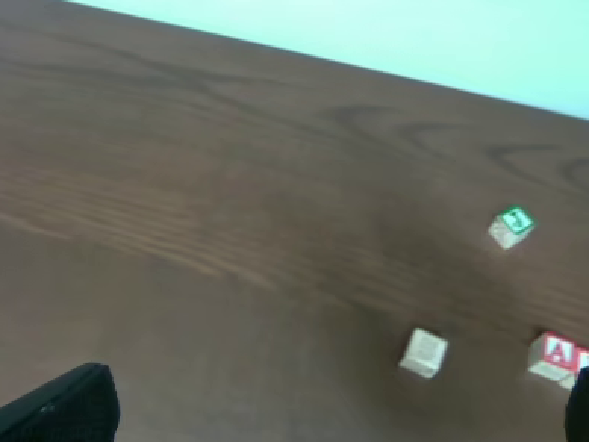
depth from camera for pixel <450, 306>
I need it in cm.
48.2 centimeters
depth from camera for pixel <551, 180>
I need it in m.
0.573 meters
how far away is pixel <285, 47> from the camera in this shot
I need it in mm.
713 millimeters
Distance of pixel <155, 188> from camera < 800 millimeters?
yes
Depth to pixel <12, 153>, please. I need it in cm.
57.0 centimeters
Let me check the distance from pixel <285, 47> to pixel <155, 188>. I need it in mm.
304 millimeters
